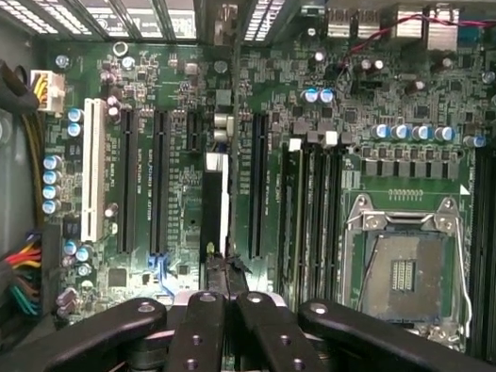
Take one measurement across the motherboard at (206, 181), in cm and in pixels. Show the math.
Actual size ≈ 27.2 cm
Edge pixels: (45, 172), (473, 197)
Size in the image = √((473 - 45)² + (197 - 172)²) = 429 px
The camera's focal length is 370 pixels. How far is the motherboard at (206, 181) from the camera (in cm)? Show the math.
Distance from the camera = focal length × actual size / size in the image = 370 × 27.2 / 429 = 23.5 cm
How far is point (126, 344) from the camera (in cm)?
9.2
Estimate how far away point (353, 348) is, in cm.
9.1
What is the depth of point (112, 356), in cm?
9.1
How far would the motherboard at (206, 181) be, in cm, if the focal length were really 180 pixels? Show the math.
Distance from the camera = focal length × actual size / size in the image = 180 × 27.2 / 429 = 11.4 cm
